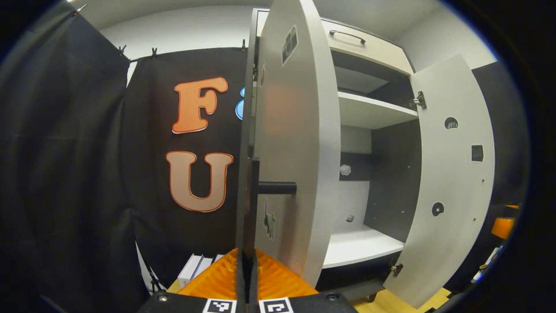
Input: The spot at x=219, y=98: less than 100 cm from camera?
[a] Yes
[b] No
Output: a
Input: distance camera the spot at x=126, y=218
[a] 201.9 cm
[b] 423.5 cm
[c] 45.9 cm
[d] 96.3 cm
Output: c
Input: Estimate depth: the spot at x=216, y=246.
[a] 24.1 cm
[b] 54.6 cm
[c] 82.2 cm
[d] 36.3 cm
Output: b
